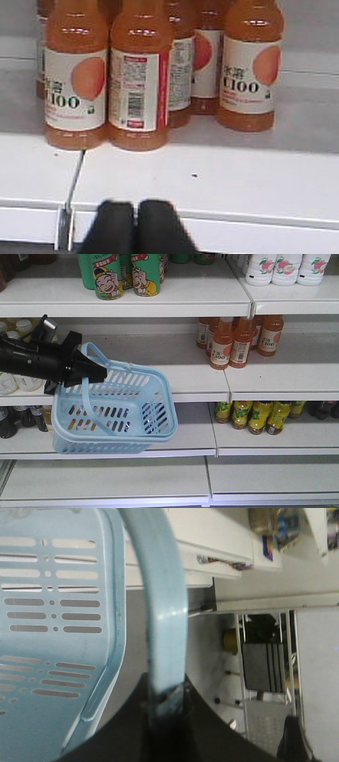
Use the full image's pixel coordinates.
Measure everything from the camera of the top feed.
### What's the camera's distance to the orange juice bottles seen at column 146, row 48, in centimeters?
62.9 centimeters

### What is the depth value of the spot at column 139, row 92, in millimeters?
645 millimeters

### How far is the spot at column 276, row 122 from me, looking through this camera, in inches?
30.0 inches

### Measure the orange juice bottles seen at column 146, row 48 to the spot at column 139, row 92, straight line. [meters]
0.045 meters

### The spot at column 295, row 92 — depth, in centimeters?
85.5 centimeters

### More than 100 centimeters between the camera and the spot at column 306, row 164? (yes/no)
no

